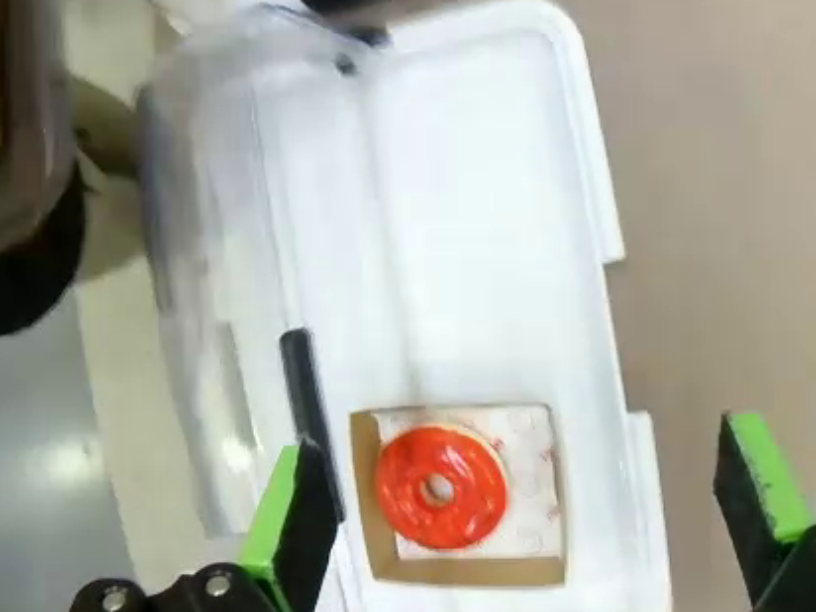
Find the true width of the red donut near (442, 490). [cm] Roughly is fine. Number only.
9

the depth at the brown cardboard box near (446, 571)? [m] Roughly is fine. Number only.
0.47

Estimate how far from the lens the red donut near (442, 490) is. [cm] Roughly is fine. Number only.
48

